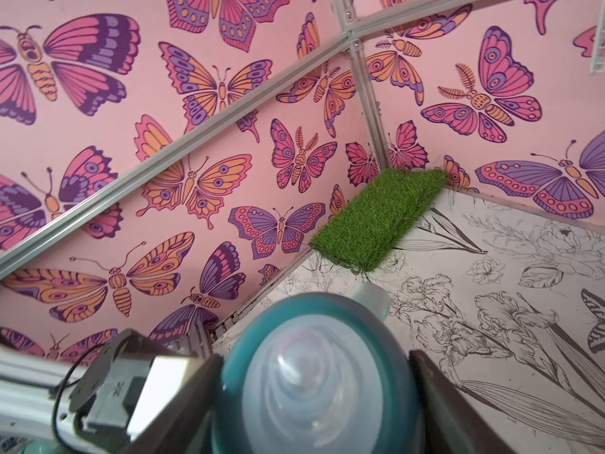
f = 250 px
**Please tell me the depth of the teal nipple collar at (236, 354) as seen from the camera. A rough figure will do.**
Approx. 3 in.

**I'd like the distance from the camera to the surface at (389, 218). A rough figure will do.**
Approx. 24 in.

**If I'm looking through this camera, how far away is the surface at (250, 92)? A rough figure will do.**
Approx. 23 in.

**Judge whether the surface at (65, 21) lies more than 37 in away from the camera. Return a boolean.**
False

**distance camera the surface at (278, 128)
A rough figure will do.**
Approx. 25 in.

